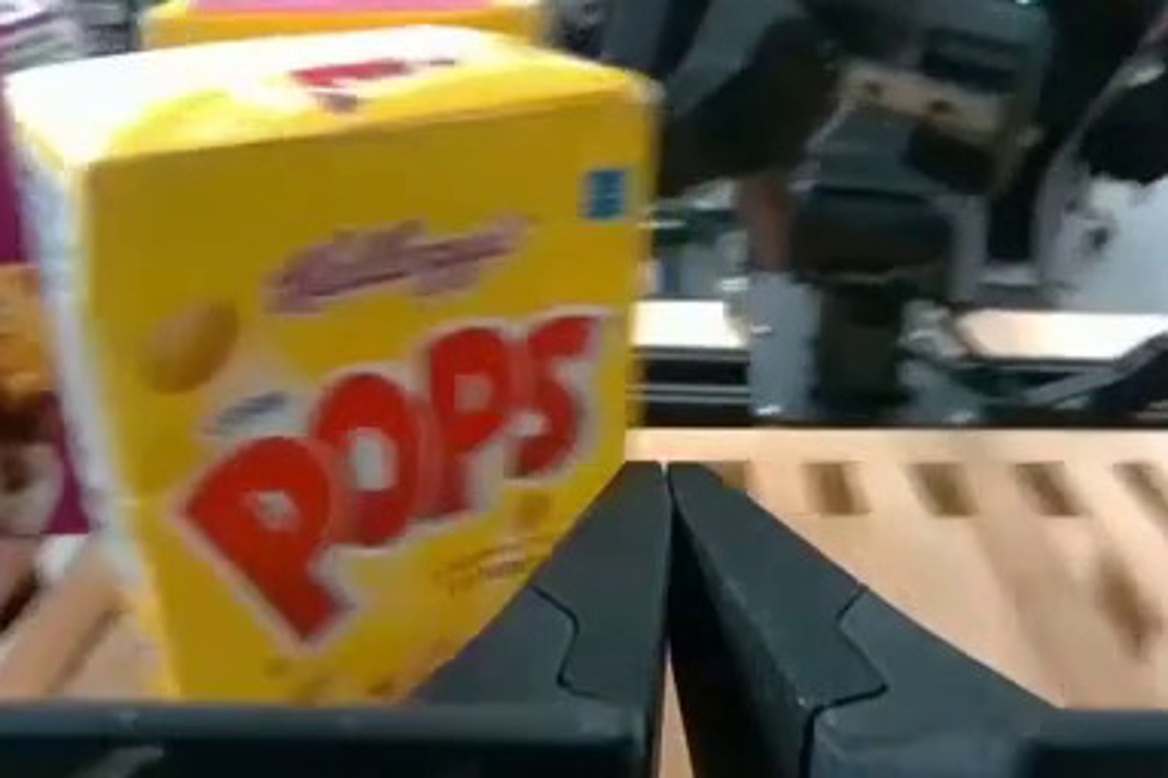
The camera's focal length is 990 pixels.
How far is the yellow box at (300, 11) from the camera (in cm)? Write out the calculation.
Actual span ≈ 7.2 cm
Opposite edges: (147, 14), (546, 8)
Apparent span = √((546 - 147)² + (14 - 8)²) = 399 px
Distance from the camera = focal length × actual span / apparent span = 990 × 7.2 / 399 = 17.9 cm
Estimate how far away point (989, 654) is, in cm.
19.7
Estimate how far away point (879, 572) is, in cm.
22.0
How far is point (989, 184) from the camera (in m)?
0.29
